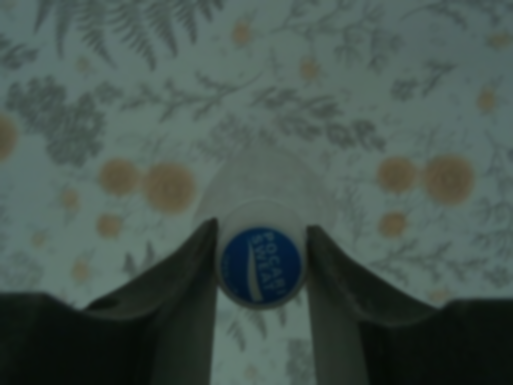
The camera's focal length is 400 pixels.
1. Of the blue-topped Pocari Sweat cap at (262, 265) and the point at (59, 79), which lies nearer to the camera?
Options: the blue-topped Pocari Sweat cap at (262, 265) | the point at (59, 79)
the blue-topped Pocari Sweat cap at (262, 265)
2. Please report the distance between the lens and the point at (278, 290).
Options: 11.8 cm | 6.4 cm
11.8 cm
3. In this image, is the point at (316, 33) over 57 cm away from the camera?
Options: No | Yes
No
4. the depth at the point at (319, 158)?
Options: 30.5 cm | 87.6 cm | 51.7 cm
30.5 cm
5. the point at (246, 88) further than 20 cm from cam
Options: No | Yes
Yes
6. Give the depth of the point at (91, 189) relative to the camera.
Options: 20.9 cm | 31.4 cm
31.4 cm
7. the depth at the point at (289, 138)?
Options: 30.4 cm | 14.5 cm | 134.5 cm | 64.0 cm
30.4 cm
